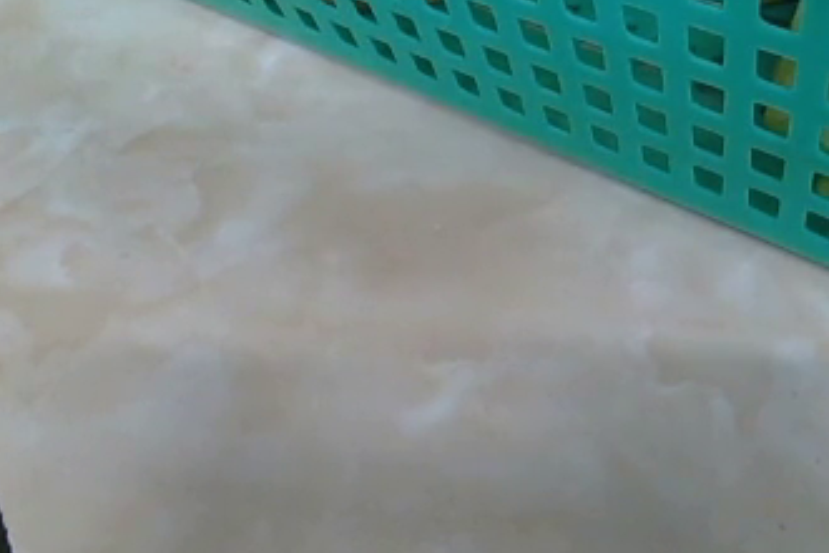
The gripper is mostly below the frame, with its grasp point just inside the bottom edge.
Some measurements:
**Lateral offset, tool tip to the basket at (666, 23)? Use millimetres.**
26 millimetres right

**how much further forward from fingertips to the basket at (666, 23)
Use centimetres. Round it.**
approx. 7 centimetres

